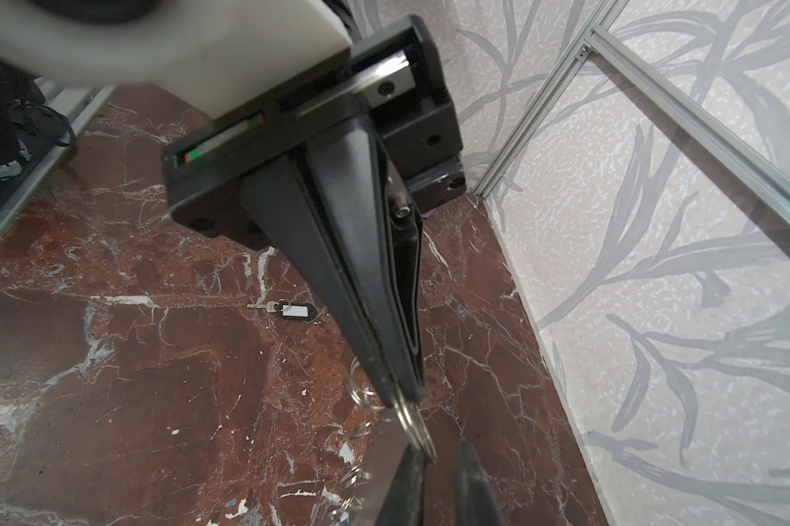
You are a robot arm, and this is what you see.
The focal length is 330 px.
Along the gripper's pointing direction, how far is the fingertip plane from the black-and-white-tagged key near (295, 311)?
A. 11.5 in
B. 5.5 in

A

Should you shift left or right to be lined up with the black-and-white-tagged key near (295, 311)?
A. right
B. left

B

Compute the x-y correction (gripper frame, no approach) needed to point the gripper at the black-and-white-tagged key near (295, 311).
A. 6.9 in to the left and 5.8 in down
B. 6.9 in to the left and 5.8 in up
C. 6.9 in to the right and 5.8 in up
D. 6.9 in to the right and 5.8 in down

A

